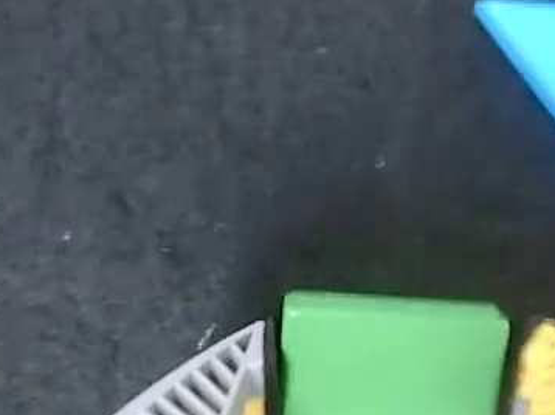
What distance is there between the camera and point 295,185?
4.38 inches

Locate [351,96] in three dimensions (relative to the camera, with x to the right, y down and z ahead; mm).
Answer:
(11, -17, 108)

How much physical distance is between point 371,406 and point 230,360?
23 mm

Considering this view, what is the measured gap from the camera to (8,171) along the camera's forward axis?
0.373 ft

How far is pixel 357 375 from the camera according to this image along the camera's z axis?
10.9 cm

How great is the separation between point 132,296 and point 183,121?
1.19 inches

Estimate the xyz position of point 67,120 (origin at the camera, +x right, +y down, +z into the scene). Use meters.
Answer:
(-0.032, -0.013, 0.111)

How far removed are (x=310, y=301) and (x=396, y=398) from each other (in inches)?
0.80

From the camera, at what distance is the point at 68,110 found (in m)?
0.111

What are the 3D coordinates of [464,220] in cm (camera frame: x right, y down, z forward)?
(3.0, 0.2, 11.1)

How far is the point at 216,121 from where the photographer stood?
0.110 meters

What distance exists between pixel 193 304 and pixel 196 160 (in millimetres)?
24

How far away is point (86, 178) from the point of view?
0.113 m

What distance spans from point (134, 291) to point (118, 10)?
0.044 metres

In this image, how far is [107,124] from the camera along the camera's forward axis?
11.1 centimetres

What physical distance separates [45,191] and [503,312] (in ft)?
0.250

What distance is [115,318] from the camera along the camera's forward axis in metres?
0.118

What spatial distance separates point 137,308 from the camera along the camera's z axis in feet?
0.384
